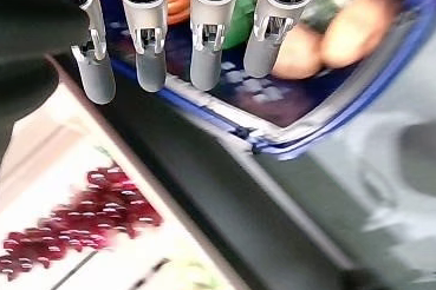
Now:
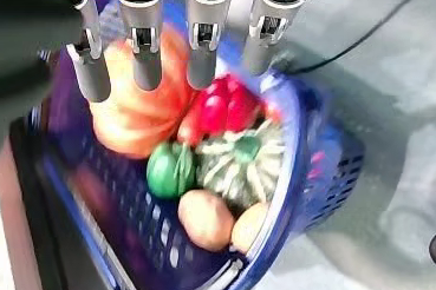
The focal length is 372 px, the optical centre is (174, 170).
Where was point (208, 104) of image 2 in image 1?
out of view
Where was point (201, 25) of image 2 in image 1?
on the gripper
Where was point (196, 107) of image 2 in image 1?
out of view
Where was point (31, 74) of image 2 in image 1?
on the gripper
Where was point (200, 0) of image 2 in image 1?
on the gripper
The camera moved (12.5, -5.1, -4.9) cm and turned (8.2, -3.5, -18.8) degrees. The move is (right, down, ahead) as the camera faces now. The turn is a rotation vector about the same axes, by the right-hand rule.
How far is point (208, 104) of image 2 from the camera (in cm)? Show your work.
Match in image 1: out of view, so can't triangulate
Depth ≈ 47.1 cm
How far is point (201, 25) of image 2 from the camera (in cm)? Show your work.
Match in image 1: it moves with the camera, so can't triangulate
Depth ≈ 14.8 cm
